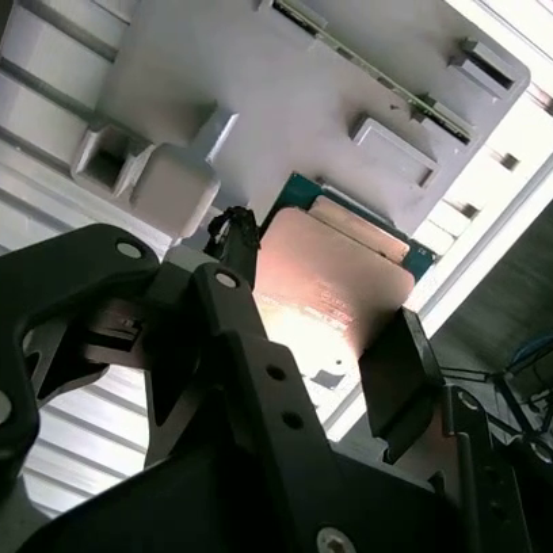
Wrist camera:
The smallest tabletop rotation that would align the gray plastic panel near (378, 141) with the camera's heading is 59°.
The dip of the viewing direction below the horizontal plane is 65°.
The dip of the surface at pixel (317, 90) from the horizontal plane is 1°.
